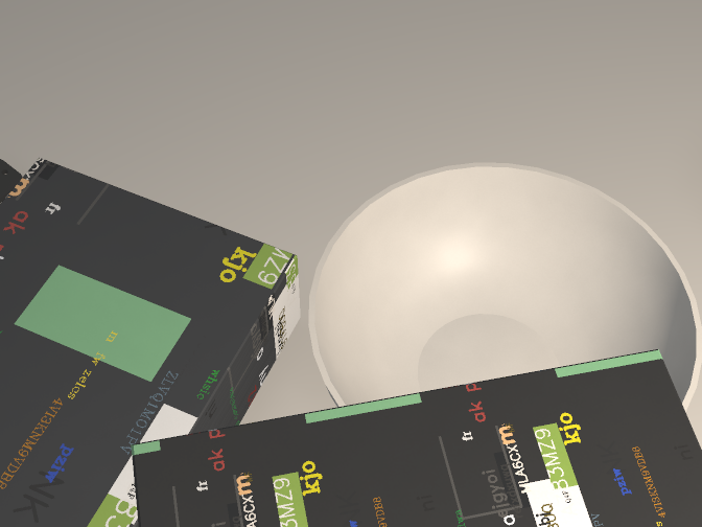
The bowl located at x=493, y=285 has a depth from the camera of 23 inches.
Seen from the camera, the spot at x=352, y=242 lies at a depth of 22 inches.
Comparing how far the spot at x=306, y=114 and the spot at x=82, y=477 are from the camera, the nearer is the spot at x=82, y=477.
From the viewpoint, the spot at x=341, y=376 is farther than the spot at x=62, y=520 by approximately 3 inches.
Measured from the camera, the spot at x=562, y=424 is 13 inches away.
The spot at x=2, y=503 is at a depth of 18 inches.
